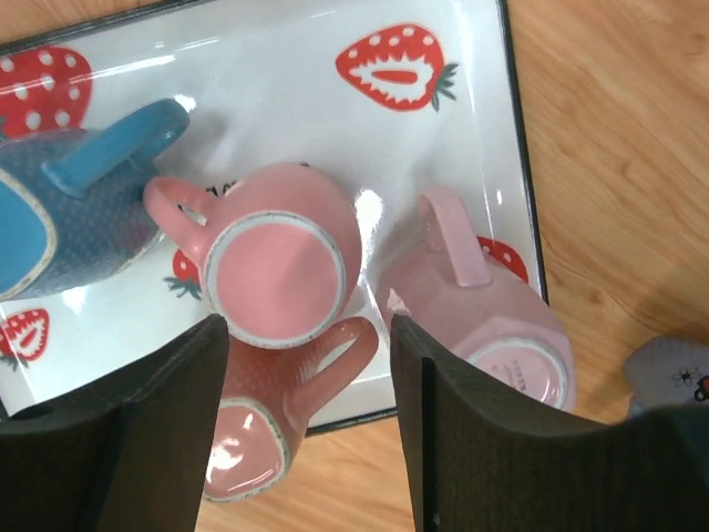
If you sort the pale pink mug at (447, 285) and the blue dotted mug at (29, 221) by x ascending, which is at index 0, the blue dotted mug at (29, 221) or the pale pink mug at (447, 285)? the blue dotted mug
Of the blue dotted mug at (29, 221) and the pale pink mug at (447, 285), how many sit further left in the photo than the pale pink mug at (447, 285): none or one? one
